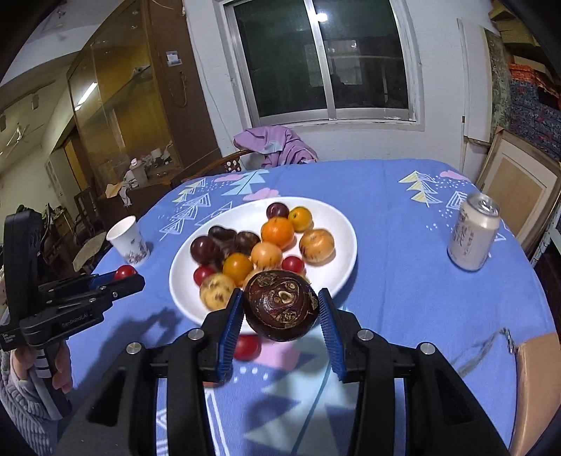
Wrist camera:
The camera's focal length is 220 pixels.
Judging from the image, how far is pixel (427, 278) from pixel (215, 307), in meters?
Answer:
Roughly 0.256m.
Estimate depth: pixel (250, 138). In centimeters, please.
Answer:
That's 108.3cm.
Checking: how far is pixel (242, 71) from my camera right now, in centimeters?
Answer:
113.1cm or so.
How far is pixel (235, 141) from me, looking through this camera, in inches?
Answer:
Around 43.8in.
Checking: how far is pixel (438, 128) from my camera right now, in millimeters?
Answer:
It's roughly 923mm from the lens.
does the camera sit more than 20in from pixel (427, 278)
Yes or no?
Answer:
no
